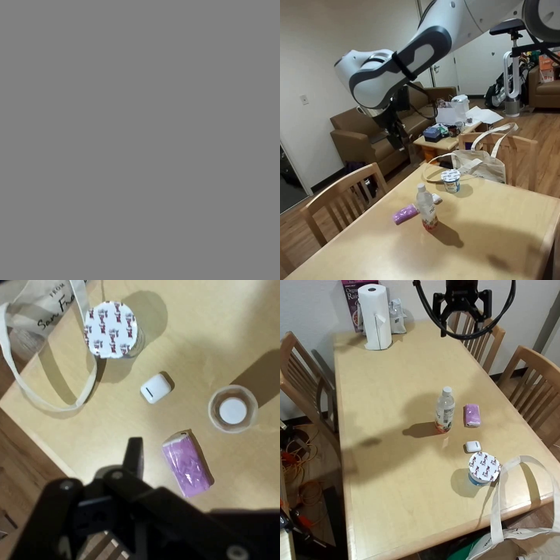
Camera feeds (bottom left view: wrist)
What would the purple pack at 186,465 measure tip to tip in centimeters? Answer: 12.1
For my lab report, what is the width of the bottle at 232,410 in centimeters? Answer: 6.5
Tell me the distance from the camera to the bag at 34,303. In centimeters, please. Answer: 58.9
